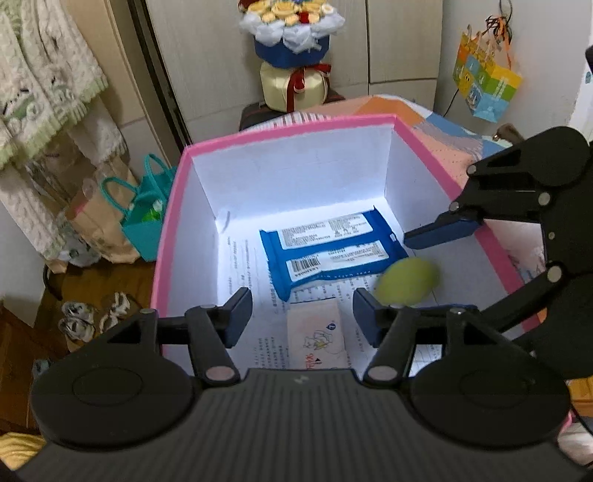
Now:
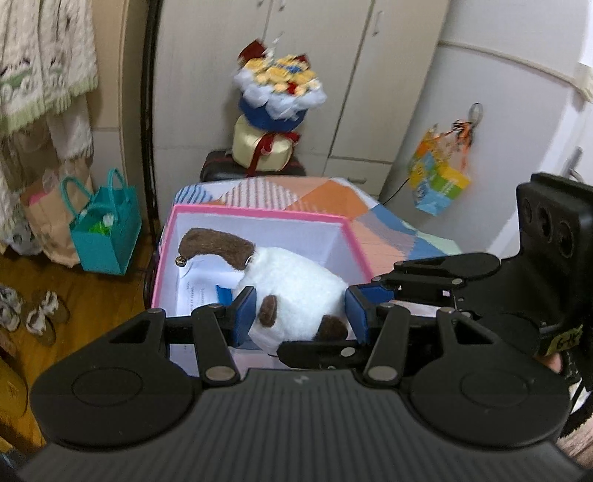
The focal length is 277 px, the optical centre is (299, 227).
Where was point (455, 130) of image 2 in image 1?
[490, 28]
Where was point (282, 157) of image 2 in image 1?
[319, 92]
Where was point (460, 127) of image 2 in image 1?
[495, 23]
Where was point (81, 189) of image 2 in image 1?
[124, 185]
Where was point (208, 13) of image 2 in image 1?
out of view
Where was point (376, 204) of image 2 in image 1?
[431, 113]
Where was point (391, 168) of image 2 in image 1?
[437, 83]
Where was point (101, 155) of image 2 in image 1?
[135, 147]
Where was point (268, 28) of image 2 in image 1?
out of view
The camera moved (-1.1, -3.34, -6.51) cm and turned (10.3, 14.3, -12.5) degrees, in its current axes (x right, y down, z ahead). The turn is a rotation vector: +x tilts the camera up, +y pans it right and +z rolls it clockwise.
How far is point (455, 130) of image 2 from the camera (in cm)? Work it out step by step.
Match in image 1: (490, 28)
Lens distortion: too large to triangulate
Depth: about 80.1 cm
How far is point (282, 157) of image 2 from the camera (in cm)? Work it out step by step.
Match in image 1: (319, 92)
Lens distortion: too large to triangulate
Depth: about 83.9 cm
